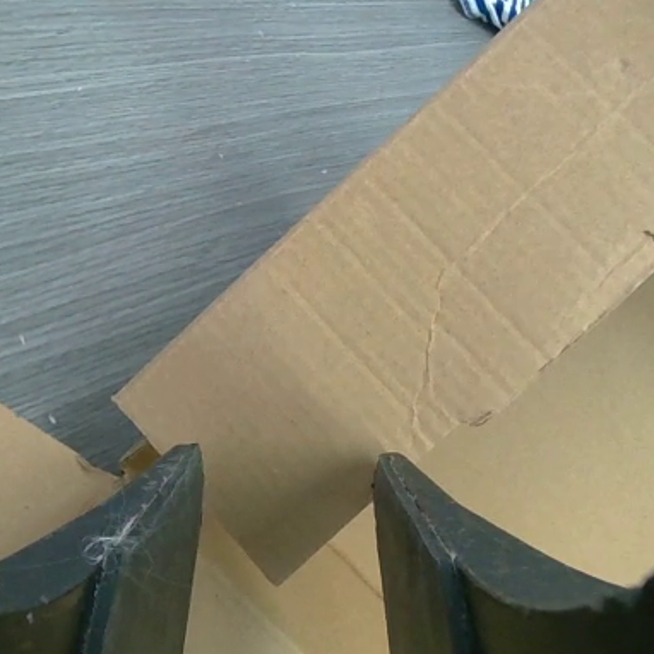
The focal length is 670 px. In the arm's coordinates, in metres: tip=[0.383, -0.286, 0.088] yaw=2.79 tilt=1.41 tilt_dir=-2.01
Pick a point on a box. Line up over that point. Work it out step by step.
Box: at (646, 122)
Spot straight below the gripper: (281, 457)
Gap right in the image ≈ 0.047 m
Gap up in the image ≈ 0.061 m
Image right, in the arm's axes = (cos(yaw), sin(yaw)) = (cos(2.79), sin(2.79)) = (-0.939, 0.344)
Image up, in the arm's axes = (-sin(yaw), cos(yaw)) = (-0.344, -0.939)
Move = gap right · image right + gap up · image up = 0.047 · (-0.939, 0.344) + 0.061 · (-0.344, -0.939) = (-0.065, -0.041) m
Target = tip + move = (0.383, -0.286) + (-0.065, -0.041) = (0.318, -0.327) m
Length of the move = √((-0.065)² + (-0.041)²) = 0.077 m
Lined up before the move (within 0.02 m)? 0.077 ≥ 0.02, so no
